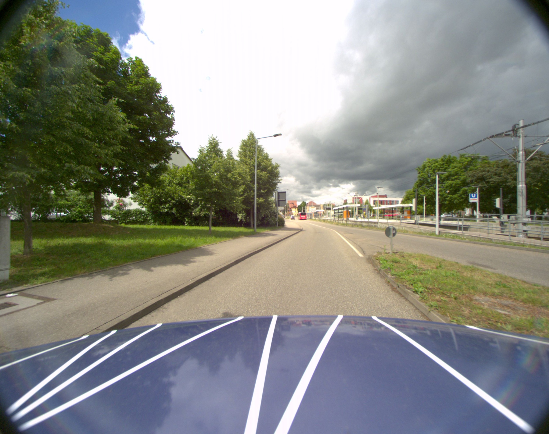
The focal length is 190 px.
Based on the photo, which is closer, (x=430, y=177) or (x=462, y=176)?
(x=462, y=176)

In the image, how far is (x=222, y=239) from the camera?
11689 millimetres

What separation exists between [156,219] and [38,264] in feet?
55.9

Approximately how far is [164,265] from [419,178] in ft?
154

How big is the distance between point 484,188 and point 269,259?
32.8 metres

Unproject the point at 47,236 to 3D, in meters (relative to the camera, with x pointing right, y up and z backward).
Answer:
(-10.58, -0.81, -8.94)

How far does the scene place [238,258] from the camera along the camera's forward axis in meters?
7.45

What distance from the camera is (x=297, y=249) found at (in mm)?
9725

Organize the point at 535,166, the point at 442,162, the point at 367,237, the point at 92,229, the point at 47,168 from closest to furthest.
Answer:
1. the point at 47,168
2. the point at 92,229
3. the point at 367,237
4. the point at 535,166
5. the point at 442,162

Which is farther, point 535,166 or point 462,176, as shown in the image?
point 462,176

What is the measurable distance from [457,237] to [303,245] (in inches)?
365

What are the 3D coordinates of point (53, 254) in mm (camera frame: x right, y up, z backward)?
(-6911, -1099, -5989)

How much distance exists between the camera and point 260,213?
22648mm

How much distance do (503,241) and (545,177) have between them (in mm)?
22107

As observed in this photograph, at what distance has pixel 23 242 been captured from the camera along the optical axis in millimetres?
5327

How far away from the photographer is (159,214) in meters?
20.9

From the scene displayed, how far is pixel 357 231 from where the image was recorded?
18.5m

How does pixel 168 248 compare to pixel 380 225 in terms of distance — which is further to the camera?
pixel 380 225

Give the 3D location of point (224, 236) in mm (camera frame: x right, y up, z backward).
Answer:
(-3389, -1149, -12824)

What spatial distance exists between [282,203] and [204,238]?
13953mm

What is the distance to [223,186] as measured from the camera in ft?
43.9

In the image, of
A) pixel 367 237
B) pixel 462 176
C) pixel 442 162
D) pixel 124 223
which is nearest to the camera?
pixel 367 237

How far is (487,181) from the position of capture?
26.4 metres
